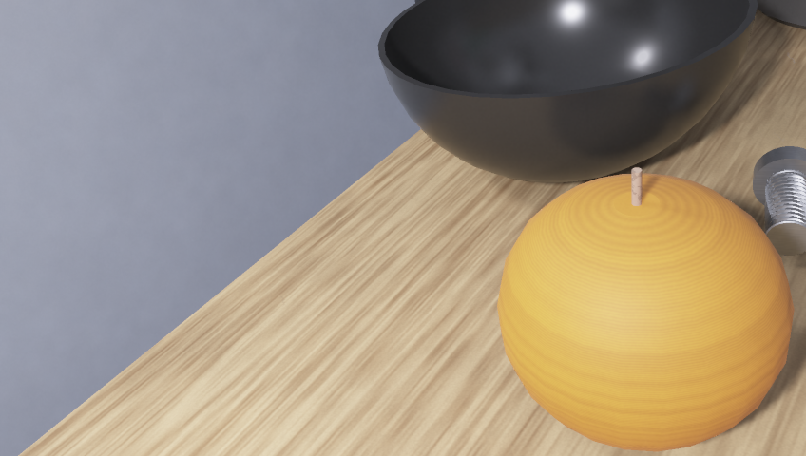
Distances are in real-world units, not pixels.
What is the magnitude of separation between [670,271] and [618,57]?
0.241m

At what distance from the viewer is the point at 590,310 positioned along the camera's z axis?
0.177 metres

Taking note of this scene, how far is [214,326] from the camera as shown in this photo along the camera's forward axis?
29.7 centimetres

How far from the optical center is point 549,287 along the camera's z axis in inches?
7.31

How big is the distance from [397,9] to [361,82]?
0.105m

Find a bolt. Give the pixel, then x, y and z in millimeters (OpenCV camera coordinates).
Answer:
(783,198), at (139, -11, 266)

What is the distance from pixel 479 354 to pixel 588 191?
0.082m

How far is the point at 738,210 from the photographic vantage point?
19.2cm

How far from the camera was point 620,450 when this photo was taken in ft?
0.705

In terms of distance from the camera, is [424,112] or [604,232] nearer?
[604,232]

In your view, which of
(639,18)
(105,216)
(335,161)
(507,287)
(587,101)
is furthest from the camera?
(335,161)

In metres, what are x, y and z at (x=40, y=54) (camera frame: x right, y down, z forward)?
(-0.283, -0.135, 0.567)

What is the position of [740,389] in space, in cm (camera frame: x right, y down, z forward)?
(8.2, 3.9, 17.6)

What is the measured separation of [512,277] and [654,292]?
0.041m

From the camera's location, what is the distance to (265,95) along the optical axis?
0.756m

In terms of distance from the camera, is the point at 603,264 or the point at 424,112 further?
the point at 424,112

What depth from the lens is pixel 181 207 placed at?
704mm

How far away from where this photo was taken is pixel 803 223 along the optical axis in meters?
0.252
